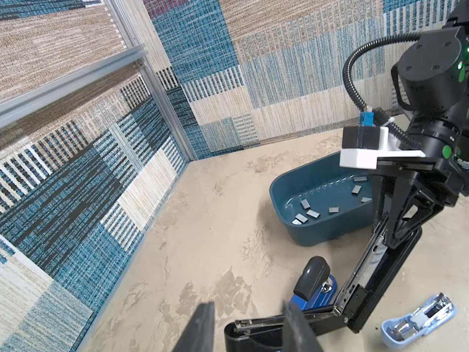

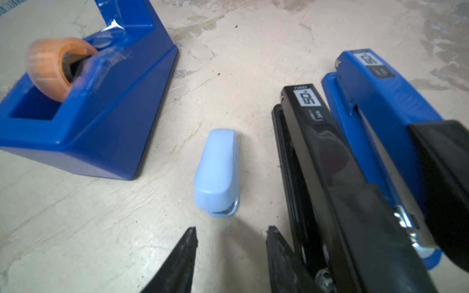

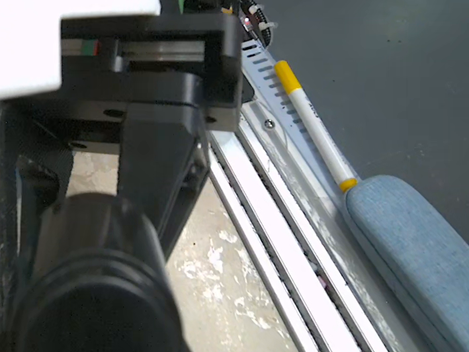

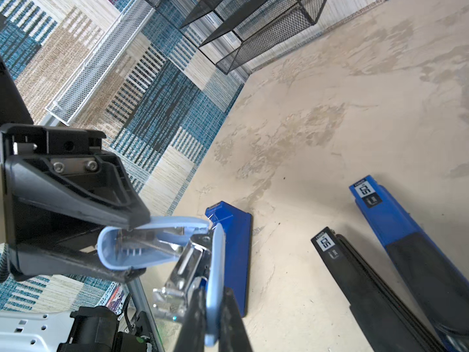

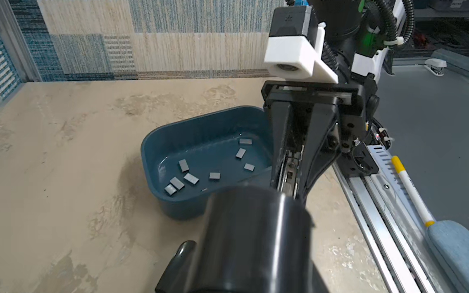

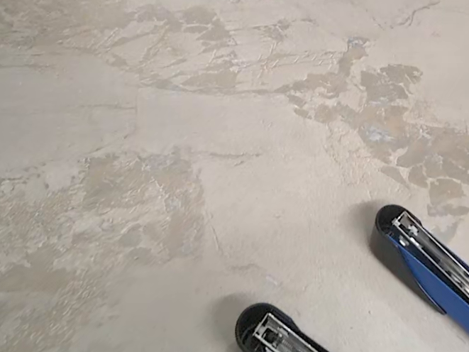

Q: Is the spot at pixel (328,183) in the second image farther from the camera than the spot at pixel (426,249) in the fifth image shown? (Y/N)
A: N.
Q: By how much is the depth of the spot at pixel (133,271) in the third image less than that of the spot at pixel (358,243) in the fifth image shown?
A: 370 mm.
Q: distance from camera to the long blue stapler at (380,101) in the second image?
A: 108 mm.
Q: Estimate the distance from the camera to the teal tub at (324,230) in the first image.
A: 431 mm.
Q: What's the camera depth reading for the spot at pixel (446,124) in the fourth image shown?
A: 257 mm.
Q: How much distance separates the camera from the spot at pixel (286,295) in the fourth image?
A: 279 mm.
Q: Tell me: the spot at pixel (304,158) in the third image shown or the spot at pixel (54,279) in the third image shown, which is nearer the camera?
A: The spot at pixel (54,279) in the third image shown.
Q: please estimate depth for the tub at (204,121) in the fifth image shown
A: 542 mm.
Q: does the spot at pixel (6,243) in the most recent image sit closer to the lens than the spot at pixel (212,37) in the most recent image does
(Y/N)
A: Y.
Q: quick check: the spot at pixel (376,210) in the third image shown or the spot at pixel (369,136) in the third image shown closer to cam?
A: The spot at pixel (376,210) in the third image shown.
